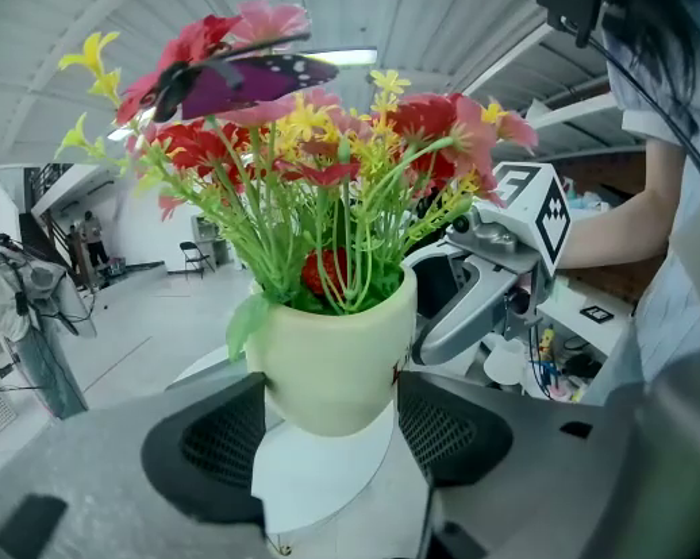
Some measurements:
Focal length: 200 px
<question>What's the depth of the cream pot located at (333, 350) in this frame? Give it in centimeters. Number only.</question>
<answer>7</answer>
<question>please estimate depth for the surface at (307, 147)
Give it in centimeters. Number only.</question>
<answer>6</answer>
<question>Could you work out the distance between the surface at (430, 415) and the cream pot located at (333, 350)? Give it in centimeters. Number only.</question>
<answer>5</answer>
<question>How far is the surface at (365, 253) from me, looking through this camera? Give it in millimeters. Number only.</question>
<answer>85</answer>
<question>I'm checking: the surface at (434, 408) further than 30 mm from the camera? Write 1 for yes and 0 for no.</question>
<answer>1</answer>
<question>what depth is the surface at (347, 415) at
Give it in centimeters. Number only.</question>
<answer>9</answer>
